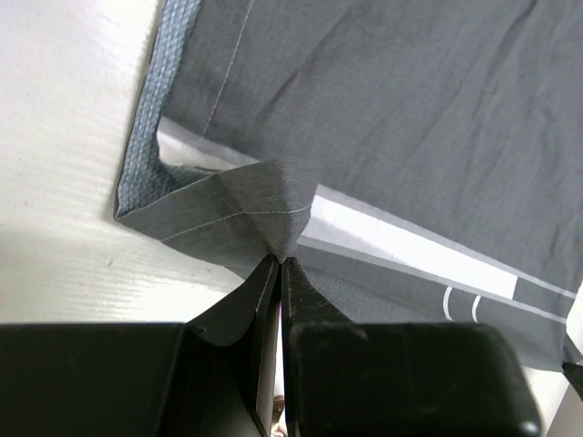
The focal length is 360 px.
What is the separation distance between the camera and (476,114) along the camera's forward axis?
0.893ft

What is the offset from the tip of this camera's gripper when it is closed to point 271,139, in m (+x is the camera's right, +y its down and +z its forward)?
(-0.006, -0.060, 0.037)

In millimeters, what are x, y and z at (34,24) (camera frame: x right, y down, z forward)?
(-91, -70, 124)

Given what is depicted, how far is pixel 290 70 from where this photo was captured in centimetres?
18.2

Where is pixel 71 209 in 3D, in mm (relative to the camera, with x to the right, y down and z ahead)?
(-92, -6, 145)

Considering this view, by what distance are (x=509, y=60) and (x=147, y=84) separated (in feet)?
0.90

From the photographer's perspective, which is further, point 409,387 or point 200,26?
point 200,26

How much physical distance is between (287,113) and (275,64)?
25mm

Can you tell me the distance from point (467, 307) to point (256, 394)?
1.063 ft

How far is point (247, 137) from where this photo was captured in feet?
0.59

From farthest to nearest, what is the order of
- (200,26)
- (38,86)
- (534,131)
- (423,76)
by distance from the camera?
(534,131) > (423,76) > (200,26) > (38,86)

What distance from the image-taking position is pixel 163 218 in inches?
6.25

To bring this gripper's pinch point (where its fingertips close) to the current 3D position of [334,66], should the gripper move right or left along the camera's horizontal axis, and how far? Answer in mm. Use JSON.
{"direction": "right", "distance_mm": 28}

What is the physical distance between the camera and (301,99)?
190 millimetres

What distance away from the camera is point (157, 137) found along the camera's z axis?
6.11 inches

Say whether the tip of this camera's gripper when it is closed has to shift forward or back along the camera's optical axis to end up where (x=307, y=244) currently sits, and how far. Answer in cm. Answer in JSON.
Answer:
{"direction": "forward", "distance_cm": 6.9}

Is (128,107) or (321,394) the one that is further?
(128,107)

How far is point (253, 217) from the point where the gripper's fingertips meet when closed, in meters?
0.02

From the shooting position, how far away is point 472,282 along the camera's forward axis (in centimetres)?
33.2

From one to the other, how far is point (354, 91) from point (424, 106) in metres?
0.06

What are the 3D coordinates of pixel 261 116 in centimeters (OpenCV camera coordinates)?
(-1.6, -5.4, 17.9)

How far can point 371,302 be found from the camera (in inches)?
10.22

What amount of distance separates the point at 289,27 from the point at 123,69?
0.267 ft

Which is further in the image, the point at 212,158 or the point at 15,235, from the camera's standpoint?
the point at 212,158

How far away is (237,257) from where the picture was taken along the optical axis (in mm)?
168

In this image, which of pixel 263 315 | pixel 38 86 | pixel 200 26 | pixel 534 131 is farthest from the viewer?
pixel 534 131

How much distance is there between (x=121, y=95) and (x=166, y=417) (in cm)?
14.6
